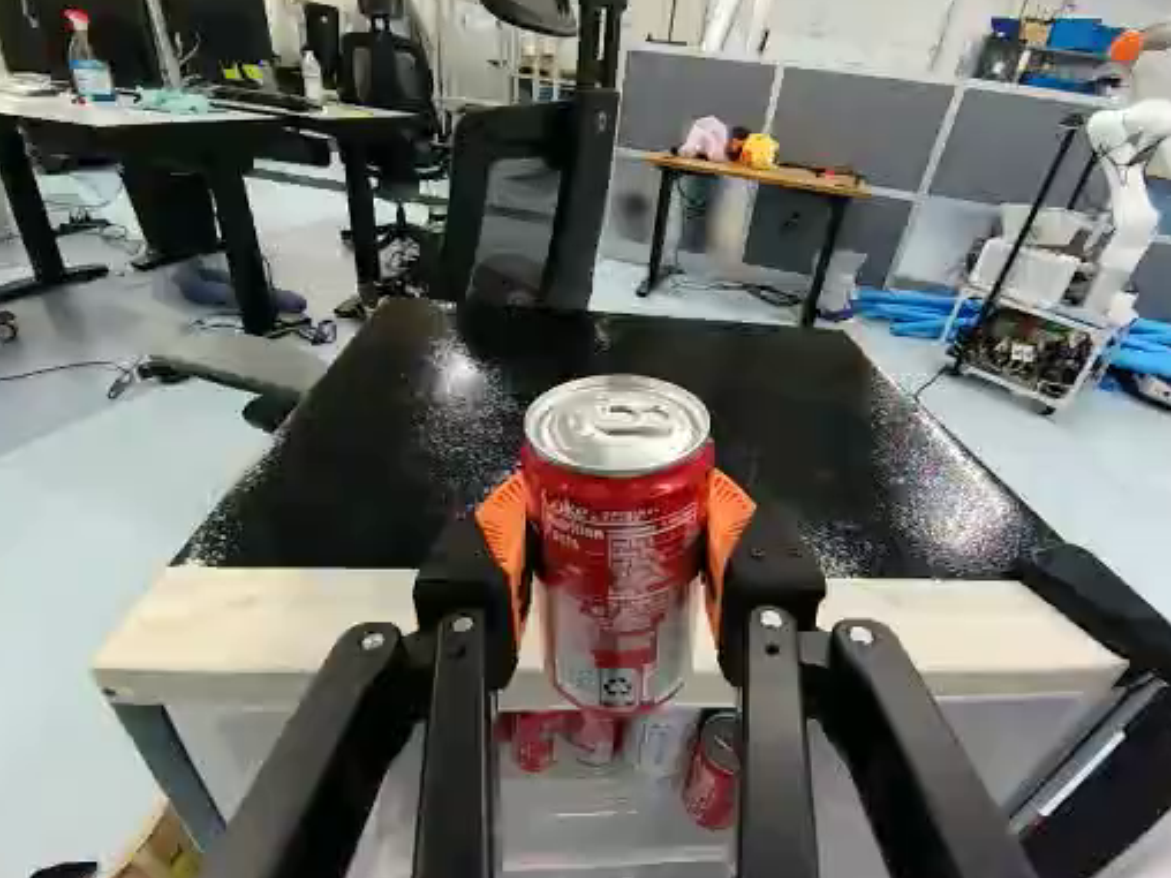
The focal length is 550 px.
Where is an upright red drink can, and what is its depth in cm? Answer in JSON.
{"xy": [623, 515], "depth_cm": 14.5}
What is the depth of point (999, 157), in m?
2.675
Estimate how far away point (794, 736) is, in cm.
10.2
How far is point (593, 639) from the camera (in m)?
0.171
